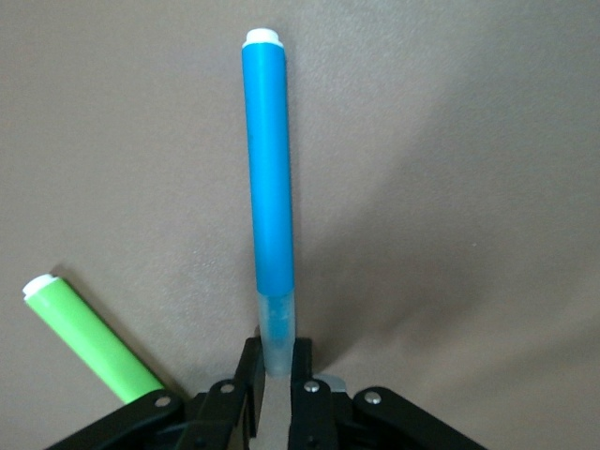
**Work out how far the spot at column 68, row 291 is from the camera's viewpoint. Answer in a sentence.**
The distance from the camera to the spot at column 68, row 291 comes out to 156 mm.

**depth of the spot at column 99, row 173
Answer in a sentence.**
From the viewpoint of this photo, the spot at column 99, row 173 is 153 mm away.

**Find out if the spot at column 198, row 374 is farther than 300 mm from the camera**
No.

